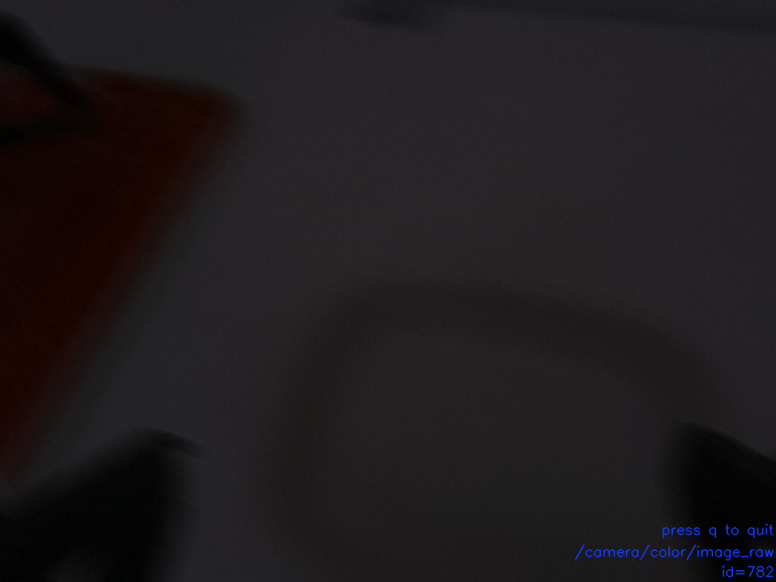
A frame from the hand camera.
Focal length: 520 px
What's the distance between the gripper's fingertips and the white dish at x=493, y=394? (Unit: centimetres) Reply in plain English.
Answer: 16.9 cm in a straight line.
